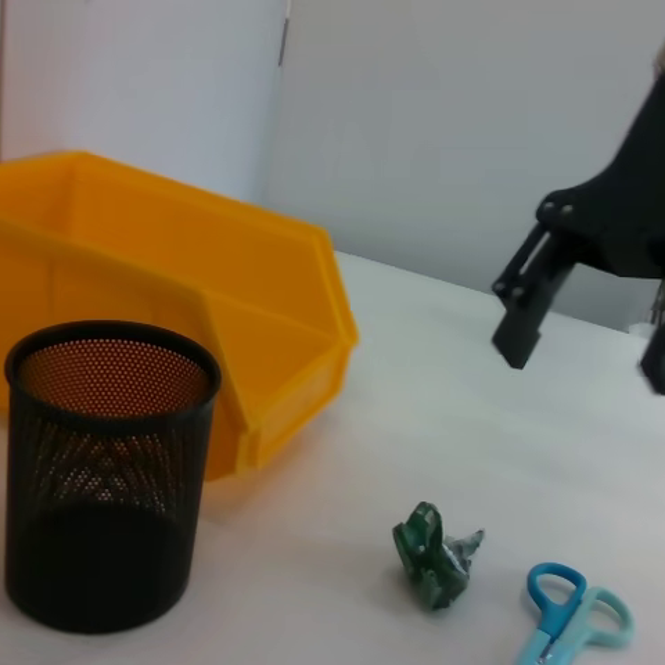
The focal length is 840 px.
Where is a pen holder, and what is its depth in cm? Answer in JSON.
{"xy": [108, 471], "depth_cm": 31.3}
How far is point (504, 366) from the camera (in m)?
0.66
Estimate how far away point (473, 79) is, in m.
0.79
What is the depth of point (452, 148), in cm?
81.8
